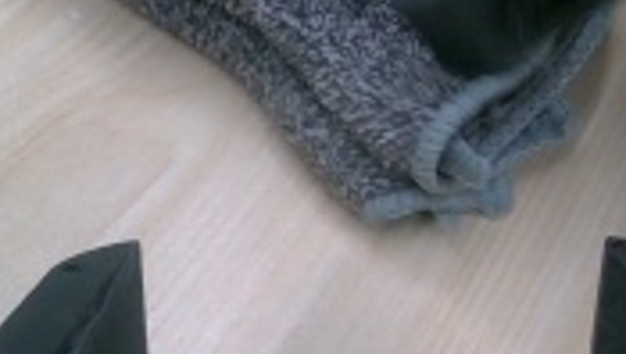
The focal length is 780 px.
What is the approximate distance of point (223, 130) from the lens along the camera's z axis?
187 millimetres

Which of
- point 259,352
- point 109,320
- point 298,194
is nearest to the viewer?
point 109,320

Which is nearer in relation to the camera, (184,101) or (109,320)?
(109,320)

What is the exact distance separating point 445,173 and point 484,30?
3.3cm

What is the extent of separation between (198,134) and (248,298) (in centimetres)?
4.5

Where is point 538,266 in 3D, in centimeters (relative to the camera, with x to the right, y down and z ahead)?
(5.1, 2.0, 17.5)

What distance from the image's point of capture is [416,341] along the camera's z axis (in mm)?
160

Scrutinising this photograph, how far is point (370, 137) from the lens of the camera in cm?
16.5

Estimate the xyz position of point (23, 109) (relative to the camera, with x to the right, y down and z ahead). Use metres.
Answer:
(-0.068, -0.016, 0.183)

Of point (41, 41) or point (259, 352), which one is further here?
point (41, 41)

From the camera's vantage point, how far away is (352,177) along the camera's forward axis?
171mm

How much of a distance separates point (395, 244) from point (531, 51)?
0.051 m

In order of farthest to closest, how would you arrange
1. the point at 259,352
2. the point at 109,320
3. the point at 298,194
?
the point at 298,194, the point at 259,352, the point at 109,320

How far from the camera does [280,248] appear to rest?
0.556ft

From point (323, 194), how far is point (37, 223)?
6.3cm

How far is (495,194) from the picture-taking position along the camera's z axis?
6.93 inches

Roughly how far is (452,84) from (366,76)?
0.059ft

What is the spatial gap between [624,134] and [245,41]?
3.91 inches

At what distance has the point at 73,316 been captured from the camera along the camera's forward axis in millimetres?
75

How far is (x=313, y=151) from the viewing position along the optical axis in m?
0.177

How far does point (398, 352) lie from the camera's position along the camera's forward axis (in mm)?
159

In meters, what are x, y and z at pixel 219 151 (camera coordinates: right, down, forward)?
(-0.022, -0.006, 0.183)
